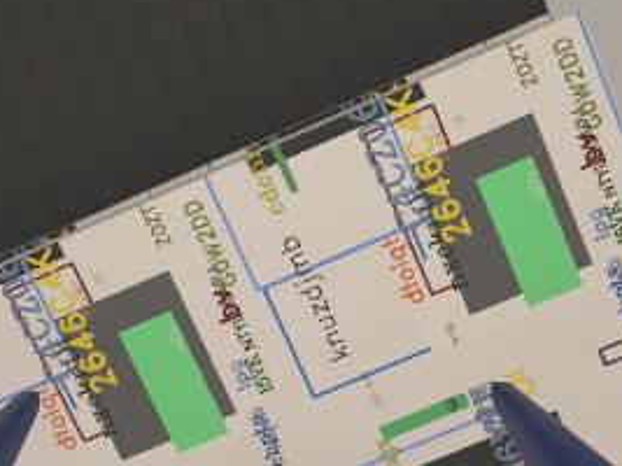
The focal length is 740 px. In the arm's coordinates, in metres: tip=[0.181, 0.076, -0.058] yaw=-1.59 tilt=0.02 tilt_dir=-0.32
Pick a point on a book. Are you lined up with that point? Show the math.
Book: at (311, 350)
Where the gripper would land: (262, 364)
Gap right in the picture ≈ 0.012 m
Gap up in the picture ≈ 0.003 m
Picture right, in the arm's axes = (cos(yaw), sin(yaw)) = (cos(-1.59), sin(-1.59)) = (-0.019, -1.000)
Picture up, in the arm's axes = (-sin(yaw), cos(yaw)) = (1.000, -0.019)
Move = gap right · picture right + gap up · picture up = 0.012 · (-0.019, -1.000) + 0.003 · (1.000, -0.019) = (0.003, -0.012) m
Goal = tip + move = (0.181, 0.076) + (0.003, -0.012) = (0.184, 0.064) m
Distance to move = √(0.003² + (-0.012)²) = 0.012 m
Lined up (within 0.02 m)? 0.012 < 0.02, so yes
